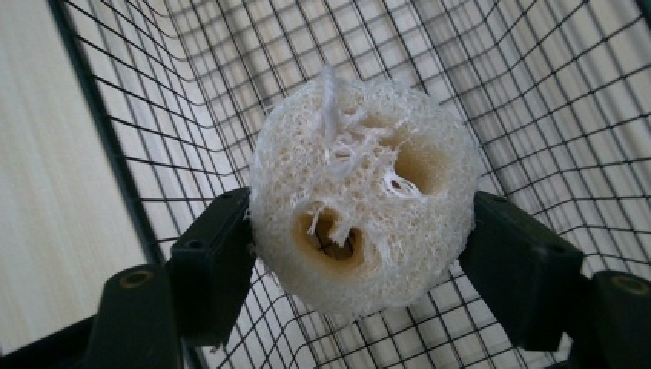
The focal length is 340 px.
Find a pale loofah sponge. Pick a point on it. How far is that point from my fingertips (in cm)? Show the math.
Where the fingertips would meet: pixel (351, 203), depth ≈ 11.2 cm
Pale loofah sponge: pixel (364, 165), depth ≈ 6.9 cm
Forward = object depth - fingertip depth = 6.9 - 11.2 = -4.3 cm
Right of the fingertips ≈ -0.1 cm
Down from the fingertips ≈ -1.0 cm
Distance = √(forward² + right² + down²) = √((-4.3)² + (-0.1)² + (-1.0)²) = 4.4 cm
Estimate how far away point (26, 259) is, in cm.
18.1
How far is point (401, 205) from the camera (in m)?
0.070
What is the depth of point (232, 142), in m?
0.173
